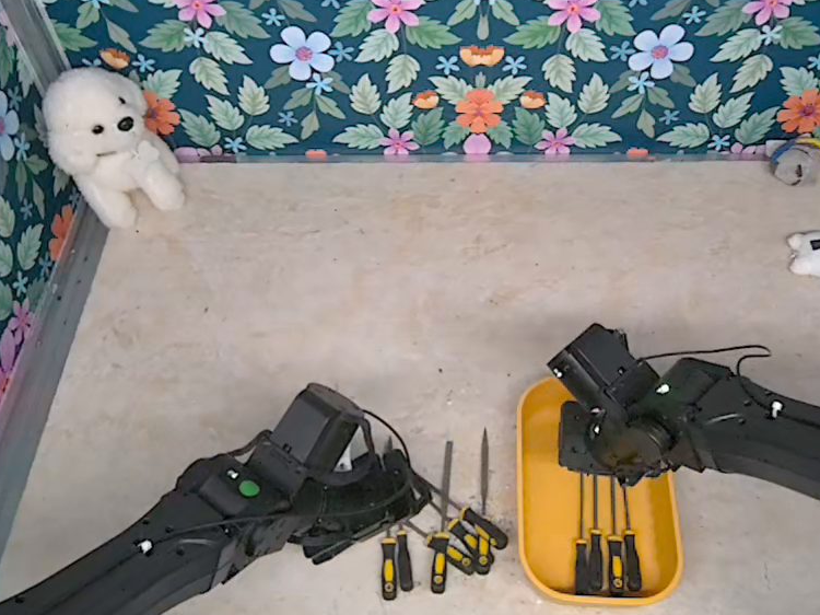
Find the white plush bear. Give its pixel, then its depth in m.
(116, 163), 1.088 m
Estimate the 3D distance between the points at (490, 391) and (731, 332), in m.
0.325
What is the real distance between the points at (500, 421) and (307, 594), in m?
0.287
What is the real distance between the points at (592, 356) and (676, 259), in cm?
47.3
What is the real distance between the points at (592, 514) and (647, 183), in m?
0.537
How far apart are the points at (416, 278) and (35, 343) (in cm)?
52.4
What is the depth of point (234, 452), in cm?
66.0
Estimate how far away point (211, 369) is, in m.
1.006
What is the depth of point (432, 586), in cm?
81.8
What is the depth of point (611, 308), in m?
1.072
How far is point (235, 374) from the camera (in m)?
1.005
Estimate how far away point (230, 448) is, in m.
0.941
